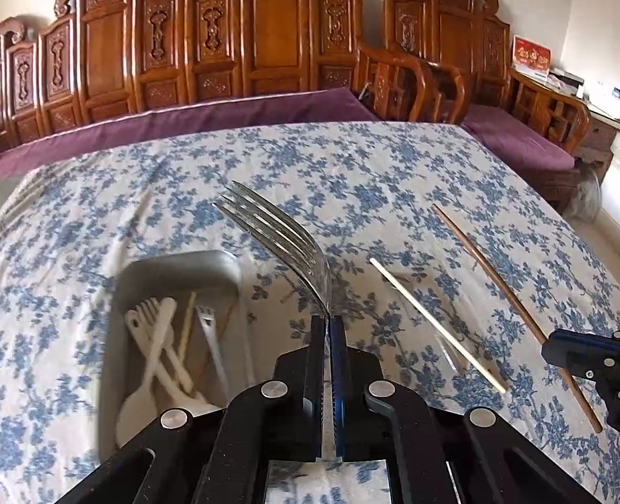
blue-flowered white tablecloth visible:
Yes
the surface at (414, 329) camera depth (inches):
12
viewer distance to the surface at (599, 300) (inches):
12
